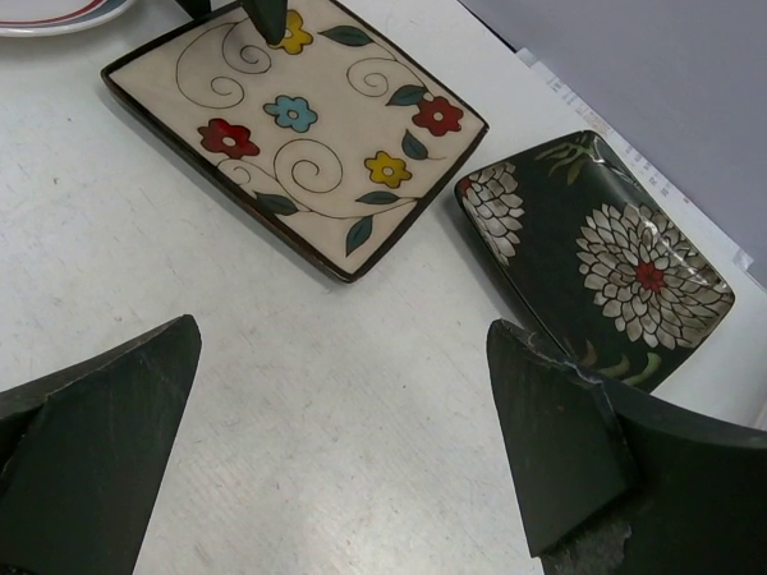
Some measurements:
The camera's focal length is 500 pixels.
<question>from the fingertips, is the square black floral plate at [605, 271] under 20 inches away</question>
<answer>Yes</answer>
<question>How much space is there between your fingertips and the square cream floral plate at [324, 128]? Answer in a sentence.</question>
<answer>The square cream floral plate at [324, 128] is located 9.8 inches from the end effector's fingertips.</answer>
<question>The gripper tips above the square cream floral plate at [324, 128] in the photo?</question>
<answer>No.</answer>
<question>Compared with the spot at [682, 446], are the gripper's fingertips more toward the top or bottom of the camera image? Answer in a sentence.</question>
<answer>The gripper's fingertips are nearer the top of the camera image than the spot at [682, 446].</answer>
